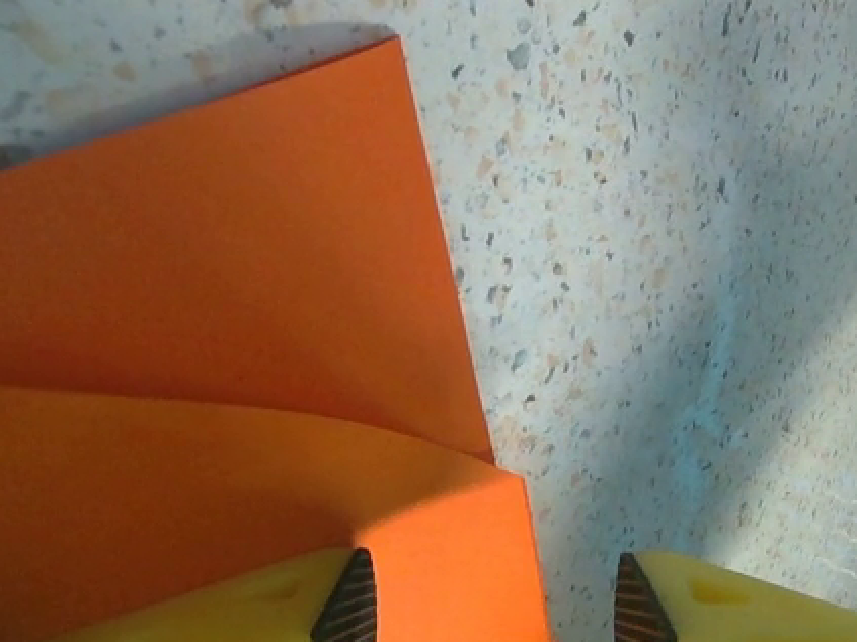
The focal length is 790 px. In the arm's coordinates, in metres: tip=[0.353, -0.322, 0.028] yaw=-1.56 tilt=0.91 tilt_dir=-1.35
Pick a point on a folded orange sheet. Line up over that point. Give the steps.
Folded orange sheet: pixel (138, 321)
Spot straight below the gripper: (413, 546)
Offset right in the image ~ -0.032 m
Offset up in the image ~ 0.038 m
Image right, in the arm's axes = (cos(yaw), sin(yaw)) = (cos(-1.56), sin(-1.56)) = (0.011, -1.000)
Image up, in the arm's axes = (-sin(yaw), cos(yaw)) = (1.000, 0.011)
Move = offset right * image right + offset up * image up = -0.032 * (0.011, -1.000) + 0.038 * (1.000, 0.011) = (0.038, 0.032) m
Target = tip + move = (0.353, -0.322) + (0.038, 0.032) = (0.391, -0.290) m
Distance to move = sqrt(0.038**2 + 0.032**2) = 0.050 m
Lined up to begin with (within 0.02 m)? 0.050 >= 0.02, so no
